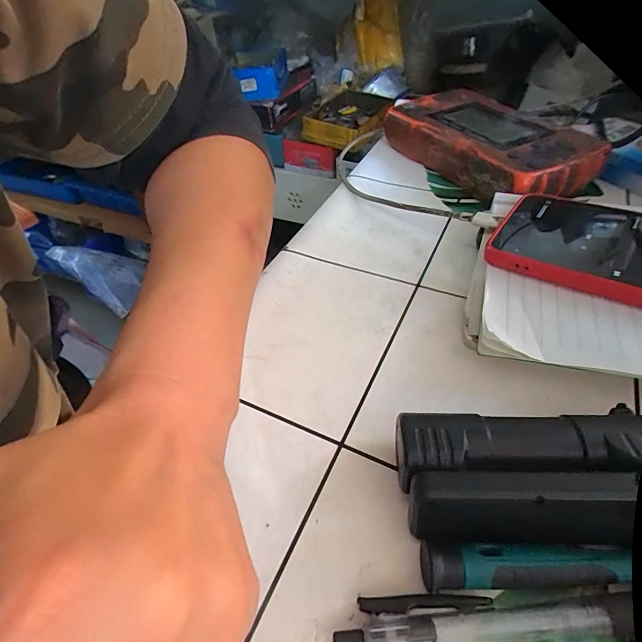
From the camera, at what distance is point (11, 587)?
0.208ft

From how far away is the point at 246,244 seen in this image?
0.637 feet

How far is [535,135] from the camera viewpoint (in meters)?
0.308

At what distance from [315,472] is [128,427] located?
89mm

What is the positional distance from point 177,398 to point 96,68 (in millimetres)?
145

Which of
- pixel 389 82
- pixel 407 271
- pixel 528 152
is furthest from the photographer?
pixel 389 82

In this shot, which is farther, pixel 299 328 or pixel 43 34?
pixel 299 328

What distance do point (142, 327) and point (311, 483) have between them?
9.7 cm

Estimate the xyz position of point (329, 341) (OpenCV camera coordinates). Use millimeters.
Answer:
(5, 12, 229)

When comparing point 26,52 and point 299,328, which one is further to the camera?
point 299,328

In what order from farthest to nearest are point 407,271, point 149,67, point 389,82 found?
point 389,82, point 407,271, point 149,67

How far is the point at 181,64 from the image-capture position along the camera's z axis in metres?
0.192

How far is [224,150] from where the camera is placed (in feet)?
0.675

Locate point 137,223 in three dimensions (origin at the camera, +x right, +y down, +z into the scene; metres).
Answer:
(-0.460, -0.245, 0.972)

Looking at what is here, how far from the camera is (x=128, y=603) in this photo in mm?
70

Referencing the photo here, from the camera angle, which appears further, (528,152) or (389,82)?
(389,82)

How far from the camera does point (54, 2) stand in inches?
5.61

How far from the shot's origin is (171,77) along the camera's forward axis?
0.187m

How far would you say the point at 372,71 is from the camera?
2.445 feet

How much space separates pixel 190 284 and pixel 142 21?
0.119 m

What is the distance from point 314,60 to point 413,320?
94.9 cm

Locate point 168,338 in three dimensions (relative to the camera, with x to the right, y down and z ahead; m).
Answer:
(-0.056, 0.006, 0.143)

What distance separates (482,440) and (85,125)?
223 mm
